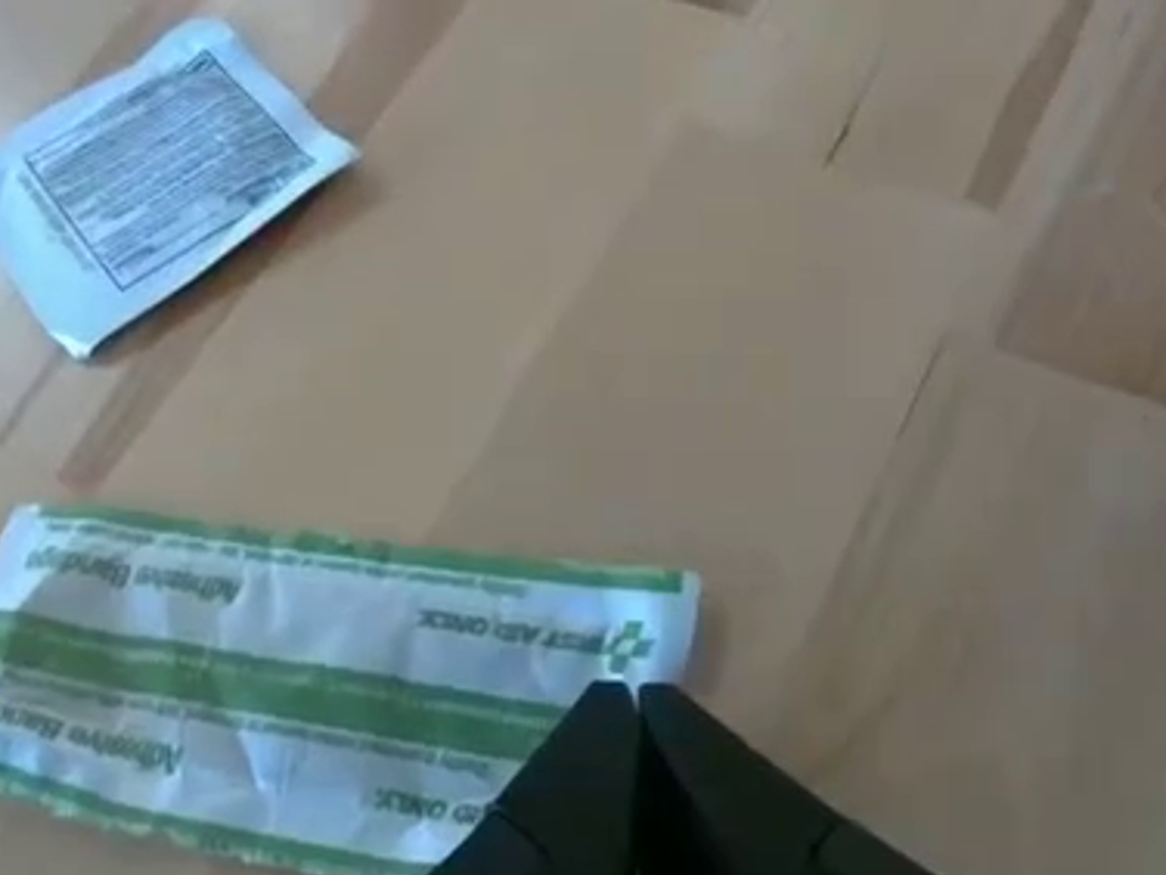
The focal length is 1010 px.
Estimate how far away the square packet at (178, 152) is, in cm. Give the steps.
Actual size ≈ 5.4 cm
Opposite edges: (8, 274), (278, 81)
Apparent size = √((278 − 8)² + (274 − 81)²) = 332 px
Depth = focal length × actual size ÷ apparent size = 1010 × 5.4 ÷ 332 = 16.4 cm
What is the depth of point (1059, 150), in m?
0.144
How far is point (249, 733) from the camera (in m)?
0.123
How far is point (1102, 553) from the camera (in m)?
0.121
